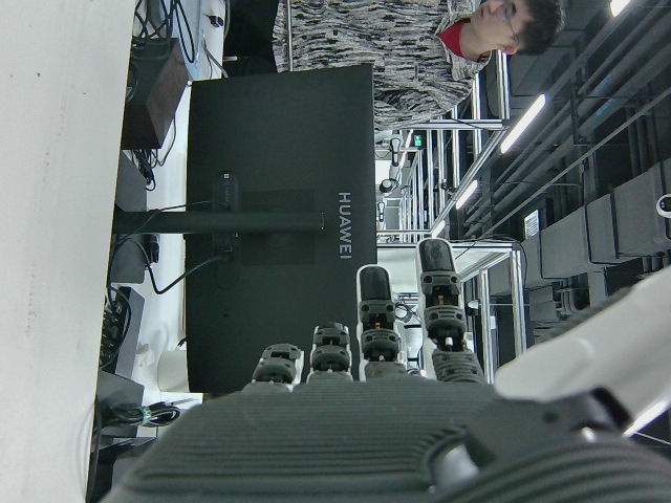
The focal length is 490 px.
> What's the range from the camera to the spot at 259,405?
9.5 cm
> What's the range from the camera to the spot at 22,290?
44.3 cm
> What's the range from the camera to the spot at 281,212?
71.3 cm
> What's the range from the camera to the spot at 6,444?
42.0 cm
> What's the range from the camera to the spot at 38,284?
46.5 cm
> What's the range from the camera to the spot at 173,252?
102.4 cm
